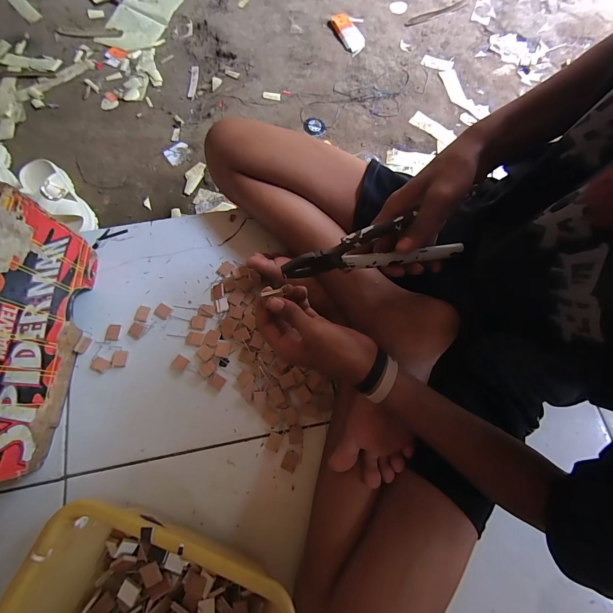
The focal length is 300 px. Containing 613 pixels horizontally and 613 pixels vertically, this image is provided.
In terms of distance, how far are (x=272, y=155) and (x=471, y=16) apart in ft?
2.863

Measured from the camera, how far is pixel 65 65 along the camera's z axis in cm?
86.9

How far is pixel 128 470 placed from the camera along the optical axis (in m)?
0.428

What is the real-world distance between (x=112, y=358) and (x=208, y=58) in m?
0.868

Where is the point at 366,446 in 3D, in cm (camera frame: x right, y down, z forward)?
(7.1, 16.6, 36.0)

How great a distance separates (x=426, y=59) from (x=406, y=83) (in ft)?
0.338

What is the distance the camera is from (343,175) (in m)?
0.448

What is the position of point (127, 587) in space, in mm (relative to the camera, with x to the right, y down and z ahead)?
(-213, 334, 362)

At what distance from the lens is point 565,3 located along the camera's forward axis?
32.81 inches

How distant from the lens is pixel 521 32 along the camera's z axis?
32.18 inches

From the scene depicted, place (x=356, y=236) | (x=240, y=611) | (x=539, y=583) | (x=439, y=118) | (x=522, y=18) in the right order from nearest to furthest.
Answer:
(x=356, y=236), (x=240, y=611), (x=539, y=583), (x=439, y=118), (x=522, y=18)

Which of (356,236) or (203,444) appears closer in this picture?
(356,236)

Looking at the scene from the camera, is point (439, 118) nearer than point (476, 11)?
Yes

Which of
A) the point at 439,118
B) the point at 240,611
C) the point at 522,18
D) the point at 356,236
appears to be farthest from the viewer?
the point at 522,18

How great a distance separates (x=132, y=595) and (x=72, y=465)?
0.610ft

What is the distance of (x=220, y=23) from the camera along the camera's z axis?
2.802 ft

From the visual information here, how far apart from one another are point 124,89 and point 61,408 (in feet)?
2.865

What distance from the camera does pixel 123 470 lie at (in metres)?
0.428

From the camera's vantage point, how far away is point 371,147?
734mm

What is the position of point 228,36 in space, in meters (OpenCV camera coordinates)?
(-0.214, -0.740, 0.835)

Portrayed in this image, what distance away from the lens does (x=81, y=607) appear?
36.5 cm

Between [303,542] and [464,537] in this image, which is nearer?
[464,537]

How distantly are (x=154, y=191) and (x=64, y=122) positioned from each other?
0.378 metres
